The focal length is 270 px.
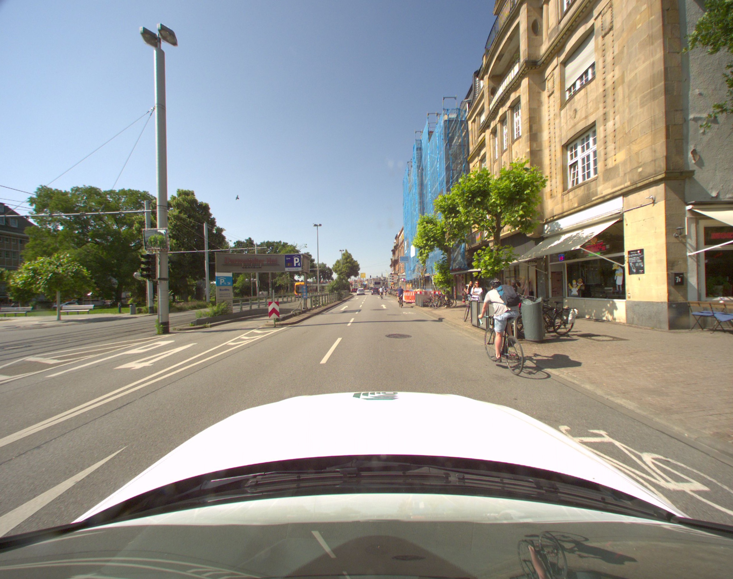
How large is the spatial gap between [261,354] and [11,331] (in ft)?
69.6

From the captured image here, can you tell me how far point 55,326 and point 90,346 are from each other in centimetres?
1415

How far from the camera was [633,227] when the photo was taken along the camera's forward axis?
852cm

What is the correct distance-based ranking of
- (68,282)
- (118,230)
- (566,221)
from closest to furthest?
(566,221) → (68,282) → (118,230)

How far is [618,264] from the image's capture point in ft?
30.0

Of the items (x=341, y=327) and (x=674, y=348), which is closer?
(x=674, y=348)

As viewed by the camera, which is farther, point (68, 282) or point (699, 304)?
point (68, 282)

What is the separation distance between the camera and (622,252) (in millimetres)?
9145

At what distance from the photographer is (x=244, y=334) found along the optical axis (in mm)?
10597

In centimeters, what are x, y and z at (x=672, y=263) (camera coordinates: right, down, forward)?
(841, -67, 765)

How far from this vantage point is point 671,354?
520 centimetres

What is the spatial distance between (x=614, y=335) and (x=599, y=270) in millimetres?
7738

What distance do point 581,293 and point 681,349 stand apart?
794cm

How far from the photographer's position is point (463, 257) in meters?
21.8

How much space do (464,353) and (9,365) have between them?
11874 millimetres

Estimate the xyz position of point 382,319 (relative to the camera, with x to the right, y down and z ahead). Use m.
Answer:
(0.54, 1.53, 13.58)

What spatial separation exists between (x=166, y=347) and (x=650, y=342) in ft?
42.5

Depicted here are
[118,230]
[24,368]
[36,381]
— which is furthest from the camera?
[118,230]

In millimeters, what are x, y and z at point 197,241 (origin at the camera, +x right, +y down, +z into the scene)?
(-22354, -5902, 35196)

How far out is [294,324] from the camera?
43.5 ft

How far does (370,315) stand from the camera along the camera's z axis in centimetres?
1566

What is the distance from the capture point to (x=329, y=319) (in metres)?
14.8

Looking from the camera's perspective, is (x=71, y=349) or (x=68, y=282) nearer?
(x=71, y=349)
